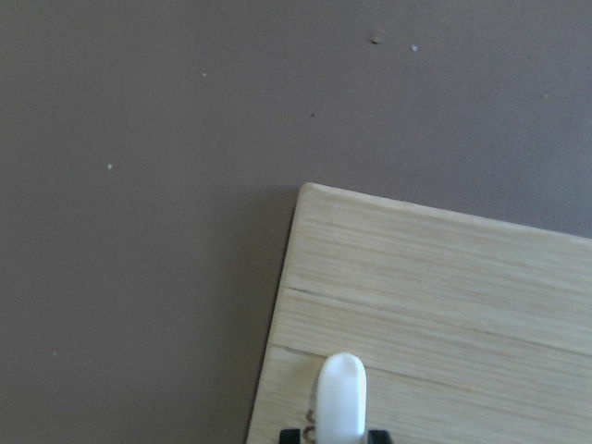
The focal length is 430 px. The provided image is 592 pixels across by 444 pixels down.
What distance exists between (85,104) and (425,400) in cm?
18.6

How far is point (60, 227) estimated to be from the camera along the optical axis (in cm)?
18.9

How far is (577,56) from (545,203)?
60 mm

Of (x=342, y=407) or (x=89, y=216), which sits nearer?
(x=342, y=407)

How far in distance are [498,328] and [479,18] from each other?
0.123m

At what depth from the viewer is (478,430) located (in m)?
0.159

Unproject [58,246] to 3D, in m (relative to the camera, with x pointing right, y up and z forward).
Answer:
(-0.106, -0.011, 0.189)

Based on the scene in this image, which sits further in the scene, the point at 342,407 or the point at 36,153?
the point at 36,153

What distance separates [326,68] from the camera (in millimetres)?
179

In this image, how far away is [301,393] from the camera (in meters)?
0.164

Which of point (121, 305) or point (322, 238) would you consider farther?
point (121, 305)

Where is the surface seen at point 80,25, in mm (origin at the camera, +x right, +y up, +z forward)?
(-95, 86, 187)

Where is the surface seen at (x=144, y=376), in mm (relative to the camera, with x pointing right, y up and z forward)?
(-67, -68, 187)

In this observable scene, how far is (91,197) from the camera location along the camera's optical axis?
18.8 cm

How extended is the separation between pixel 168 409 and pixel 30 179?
0.118 metres

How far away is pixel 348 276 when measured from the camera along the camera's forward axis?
0.531 feet

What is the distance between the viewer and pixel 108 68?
0.612 ft

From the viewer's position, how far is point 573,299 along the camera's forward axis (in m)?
0.156

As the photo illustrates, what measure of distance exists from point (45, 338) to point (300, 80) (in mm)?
159

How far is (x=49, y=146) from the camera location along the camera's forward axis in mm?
189

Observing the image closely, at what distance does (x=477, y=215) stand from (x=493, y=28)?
7.7cm
